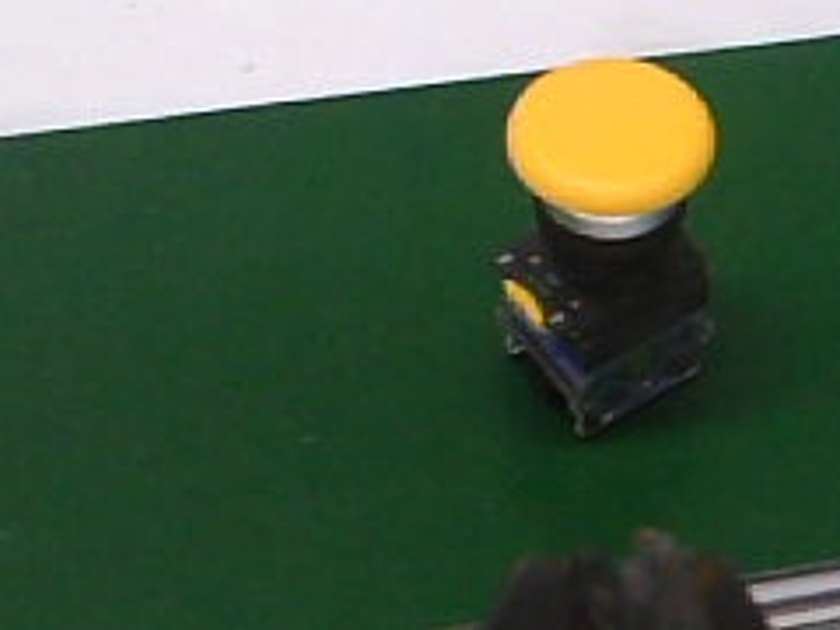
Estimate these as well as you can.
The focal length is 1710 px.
- how wide is the yellow button @ [607, 141], more than 7.9 cm? Reply YES or NO.
- NO
- Distance of the yellow button @ [607, 141] from the lens? A rough figure will do.
- 31 cm
